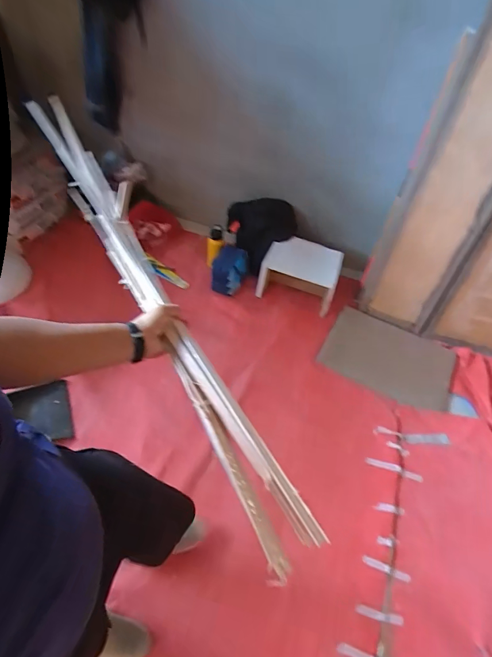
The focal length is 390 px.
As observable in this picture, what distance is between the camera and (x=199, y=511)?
1.47 m

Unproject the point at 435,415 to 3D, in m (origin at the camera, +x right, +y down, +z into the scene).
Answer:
(0.827, 0.380, 1.695)

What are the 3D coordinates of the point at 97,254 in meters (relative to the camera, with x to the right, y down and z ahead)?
(-0.840, -0.419, 2.202)

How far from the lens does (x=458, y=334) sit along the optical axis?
201.0 cm

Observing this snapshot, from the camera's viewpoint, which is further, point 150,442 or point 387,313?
point 387,313

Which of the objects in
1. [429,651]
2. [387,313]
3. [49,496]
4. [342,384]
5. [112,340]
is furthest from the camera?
[387,313]

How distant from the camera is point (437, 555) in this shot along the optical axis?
1.41 m

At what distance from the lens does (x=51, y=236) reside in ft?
7.00

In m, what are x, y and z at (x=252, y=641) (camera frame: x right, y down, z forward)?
(0.019, 0.974, 1.210)

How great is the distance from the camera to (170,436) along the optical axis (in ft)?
5.22

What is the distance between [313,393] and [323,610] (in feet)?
2.65

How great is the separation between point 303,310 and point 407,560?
1169 mm

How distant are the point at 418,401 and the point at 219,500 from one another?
965 millimetres

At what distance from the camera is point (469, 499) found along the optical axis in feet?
5.03

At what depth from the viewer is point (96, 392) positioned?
1643mm

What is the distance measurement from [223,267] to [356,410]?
0.96 meters

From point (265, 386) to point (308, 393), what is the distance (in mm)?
197

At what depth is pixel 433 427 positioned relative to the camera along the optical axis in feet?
5.50

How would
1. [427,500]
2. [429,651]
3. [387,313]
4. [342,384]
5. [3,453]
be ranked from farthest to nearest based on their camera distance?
1. [387,313]
2. [342,384]
3. [427,500]
4. [429,651]
5. [3,453]

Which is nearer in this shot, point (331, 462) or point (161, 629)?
point (161, 629)

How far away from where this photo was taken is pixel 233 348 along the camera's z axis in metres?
1.93

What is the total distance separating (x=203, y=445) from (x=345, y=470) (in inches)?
23.00
